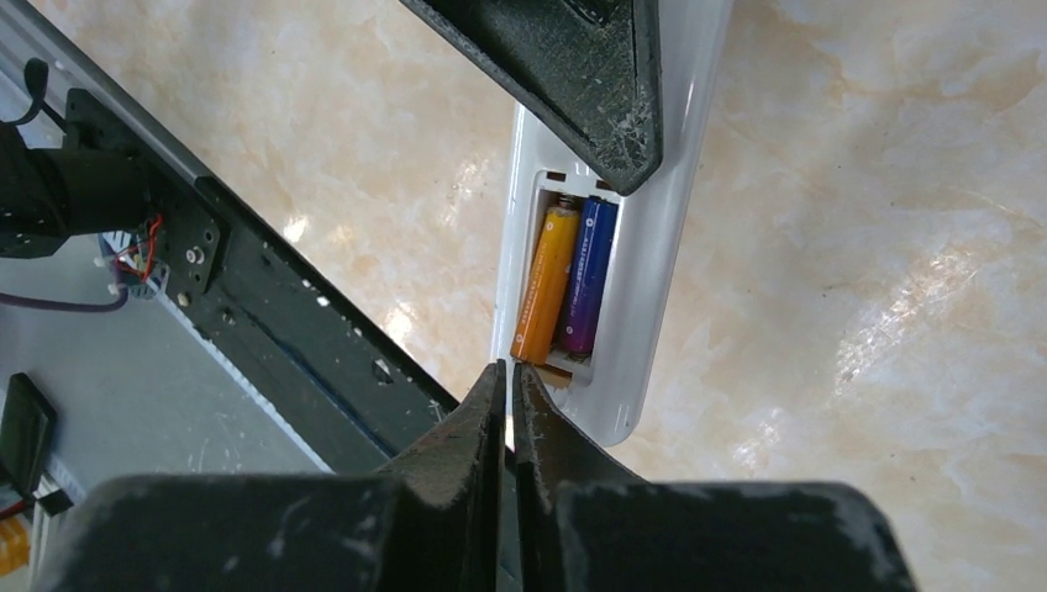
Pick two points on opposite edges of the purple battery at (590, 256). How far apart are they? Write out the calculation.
True size ≈ 4.4 cm
Endpoints: (573, 357), (601, 200)
Size in the image = √((601 - 573)² + (357 - 200)²) = 159 px
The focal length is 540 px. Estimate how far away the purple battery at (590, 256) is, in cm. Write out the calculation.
Depth = focal length × true size / size in the image = 540 × 4.4 / 159 = 14.9 cm
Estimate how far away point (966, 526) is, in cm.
22.6
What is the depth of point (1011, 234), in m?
0.20
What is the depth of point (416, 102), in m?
0.30
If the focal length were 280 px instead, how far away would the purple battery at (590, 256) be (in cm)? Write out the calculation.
Depth = focal length × true size / size in the image = 280 × 4.4 / 159 = 7.7 cm
